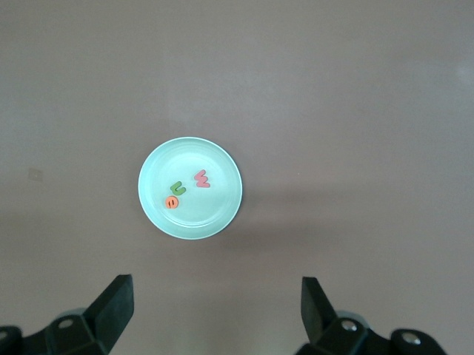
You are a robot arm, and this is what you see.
**Question:** if the hand moves 77 cm straight ahead, does it still fall short of the blue plate seen at (189, 181)
**Answer:** No

**Question:** how far left or right do the fingers have to go to be in line with the blue plate seen at (189, 181)
I need it in cm. Positive means right.
**Answer:** -8

